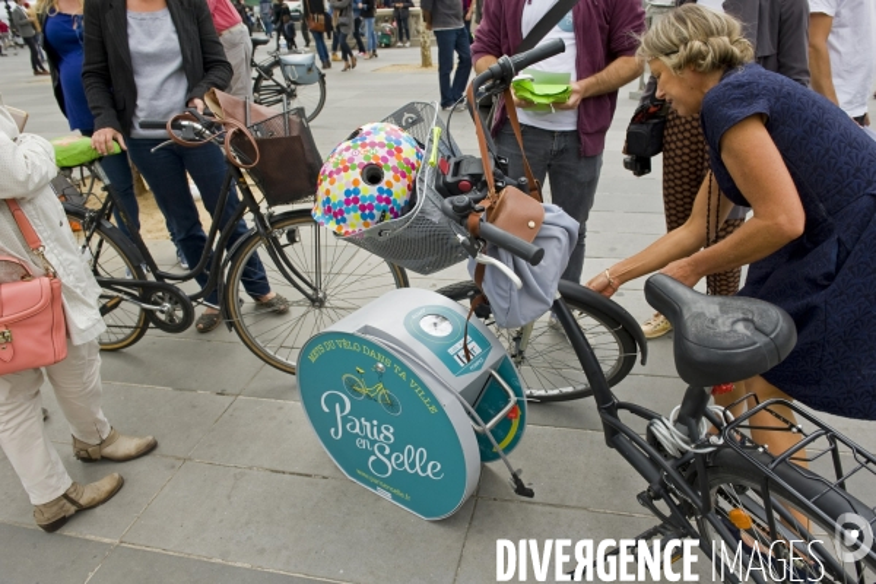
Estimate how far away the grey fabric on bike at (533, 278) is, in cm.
167.2
